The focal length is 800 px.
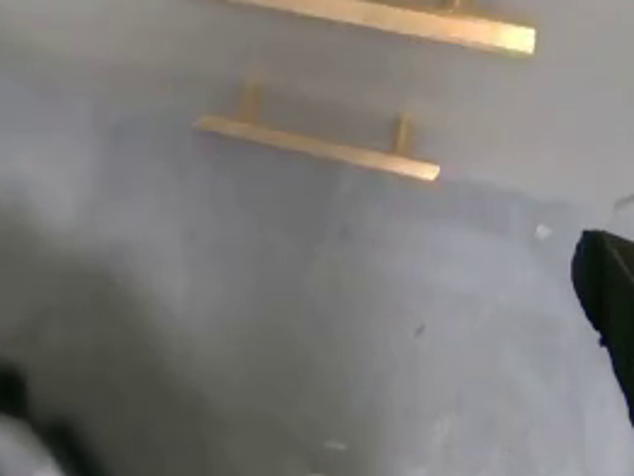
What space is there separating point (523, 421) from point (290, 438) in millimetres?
185

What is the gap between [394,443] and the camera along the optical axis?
64.6cm

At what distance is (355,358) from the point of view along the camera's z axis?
0.66 m

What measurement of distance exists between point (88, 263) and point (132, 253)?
0.132 feet

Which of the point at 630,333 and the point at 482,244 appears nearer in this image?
the point at 630,333

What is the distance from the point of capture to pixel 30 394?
2.199ft

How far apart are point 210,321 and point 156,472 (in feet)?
0.45

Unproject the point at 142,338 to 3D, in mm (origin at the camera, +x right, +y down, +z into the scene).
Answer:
(-150, 87, 669)

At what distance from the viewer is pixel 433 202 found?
0.67 m

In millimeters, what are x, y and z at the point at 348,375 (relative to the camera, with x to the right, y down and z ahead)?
(24, 112, 655)

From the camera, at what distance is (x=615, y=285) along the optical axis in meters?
0.13

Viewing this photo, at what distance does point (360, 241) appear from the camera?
667mm

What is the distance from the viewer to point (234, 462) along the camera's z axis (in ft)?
2.15

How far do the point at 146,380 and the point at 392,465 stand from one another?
0.704 feet

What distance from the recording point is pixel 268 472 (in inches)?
25.76

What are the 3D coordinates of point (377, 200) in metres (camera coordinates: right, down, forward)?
(0.048, -0.030, 0.670)

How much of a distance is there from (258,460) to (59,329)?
20.5 cm

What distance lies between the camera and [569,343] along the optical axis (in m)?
0.65

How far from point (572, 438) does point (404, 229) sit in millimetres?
208

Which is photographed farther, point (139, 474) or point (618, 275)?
point (139, 474)
